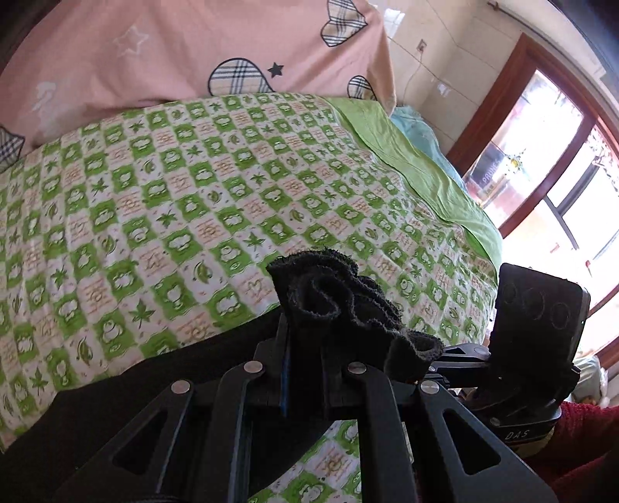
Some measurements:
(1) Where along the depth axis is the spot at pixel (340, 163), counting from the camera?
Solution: 45.2 cm
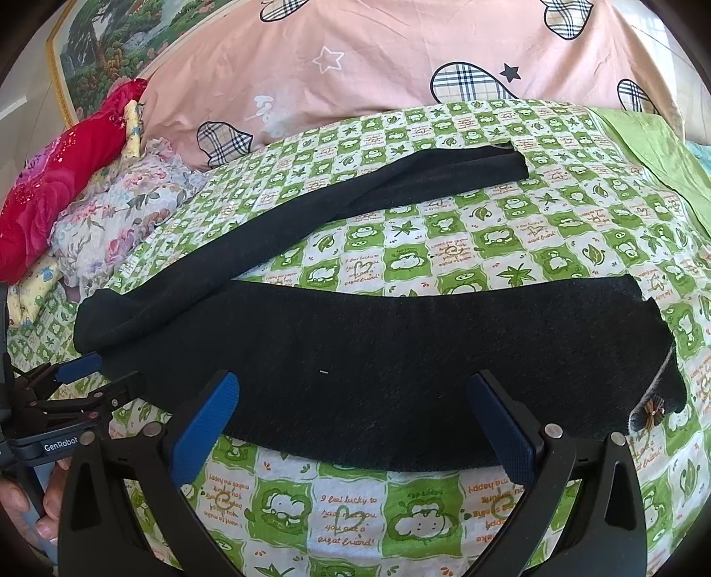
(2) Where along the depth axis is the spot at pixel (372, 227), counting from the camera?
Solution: 27.9 cm
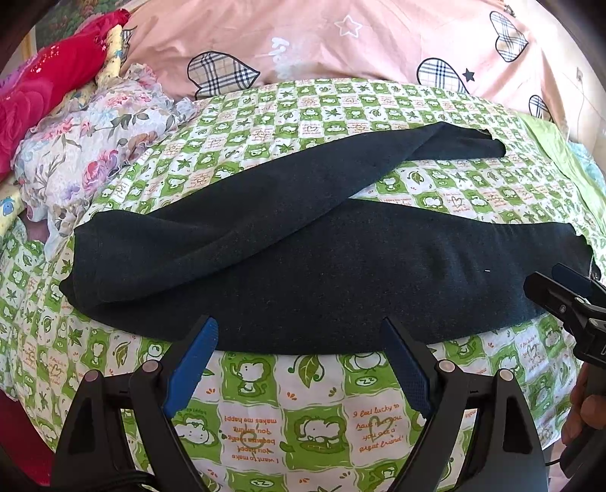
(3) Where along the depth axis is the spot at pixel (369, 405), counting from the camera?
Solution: 12.2 cm
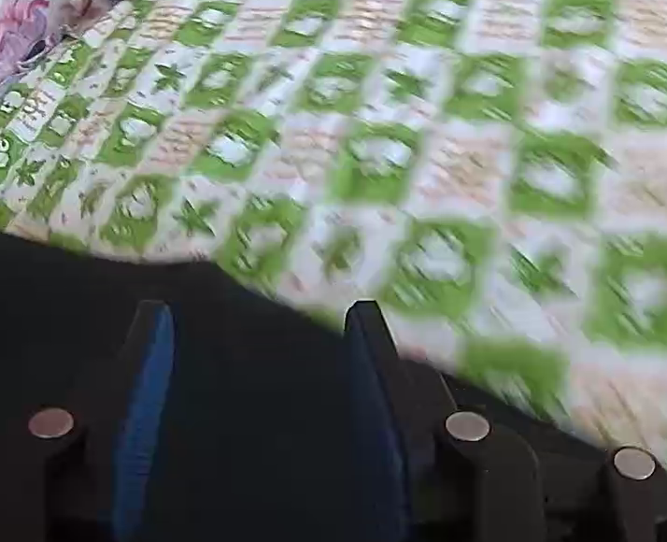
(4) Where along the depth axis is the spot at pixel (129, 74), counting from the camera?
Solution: 35.9 cm
